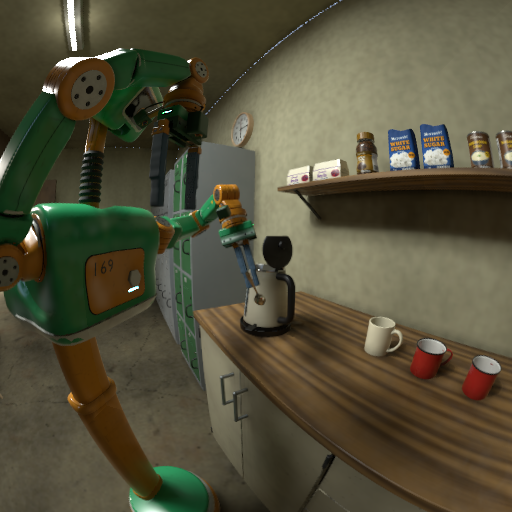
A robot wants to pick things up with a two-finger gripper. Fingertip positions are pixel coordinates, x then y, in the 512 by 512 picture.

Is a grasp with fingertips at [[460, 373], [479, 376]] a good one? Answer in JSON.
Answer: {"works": true}

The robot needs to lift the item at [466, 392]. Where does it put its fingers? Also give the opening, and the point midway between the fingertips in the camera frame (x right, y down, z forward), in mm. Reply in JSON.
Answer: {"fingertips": [[465, 372], [493, 387]], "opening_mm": 90, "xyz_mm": [499, 277, 251]}

